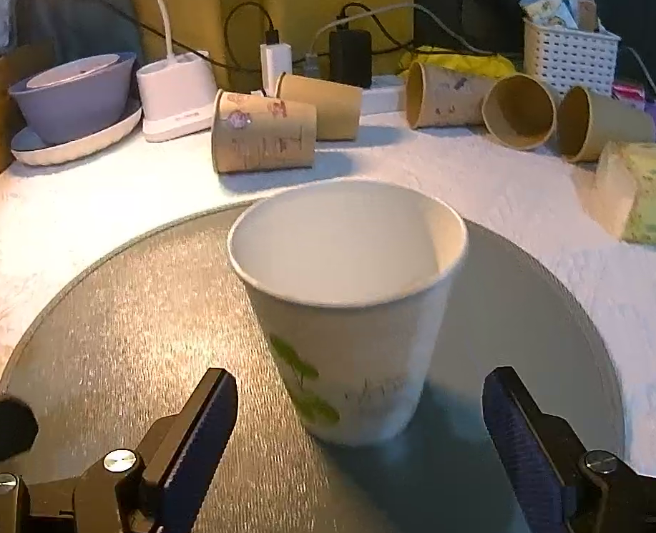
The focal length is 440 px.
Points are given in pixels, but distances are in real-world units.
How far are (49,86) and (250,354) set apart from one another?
14.97 inches

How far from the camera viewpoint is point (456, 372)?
18.7cm

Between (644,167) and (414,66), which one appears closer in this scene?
(644,167)

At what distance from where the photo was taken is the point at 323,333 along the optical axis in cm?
11.5

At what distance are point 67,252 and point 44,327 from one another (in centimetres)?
8.1

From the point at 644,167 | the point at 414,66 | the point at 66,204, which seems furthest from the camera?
the point at 414,66

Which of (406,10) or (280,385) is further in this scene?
(406,10)

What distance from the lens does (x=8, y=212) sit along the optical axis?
0.343 m

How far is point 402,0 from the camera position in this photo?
44.9cm

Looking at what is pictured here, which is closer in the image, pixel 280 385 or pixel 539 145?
pixel 280 385

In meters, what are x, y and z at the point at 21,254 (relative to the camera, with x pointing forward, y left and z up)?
(0.289, 0.244, 0.008)

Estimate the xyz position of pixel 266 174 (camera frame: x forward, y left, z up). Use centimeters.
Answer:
(36.6, 5.3, 7.8)

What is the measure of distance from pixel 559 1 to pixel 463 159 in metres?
0.237

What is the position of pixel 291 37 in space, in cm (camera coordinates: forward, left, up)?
(46.9, 4.7, 26.8)

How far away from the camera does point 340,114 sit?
0.385 metres

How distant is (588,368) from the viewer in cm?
17.9

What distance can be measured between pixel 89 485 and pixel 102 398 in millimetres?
135

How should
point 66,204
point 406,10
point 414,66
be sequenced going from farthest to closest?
point 406,10 → point 414,66 → point 66,204

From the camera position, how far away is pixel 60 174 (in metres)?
0.402

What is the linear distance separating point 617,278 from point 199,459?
0.251 metres

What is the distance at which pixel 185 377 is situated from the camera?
0.196 meters

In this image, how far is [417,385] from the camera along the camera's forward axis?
14.8cm

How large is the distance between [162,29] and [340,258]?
0.448m
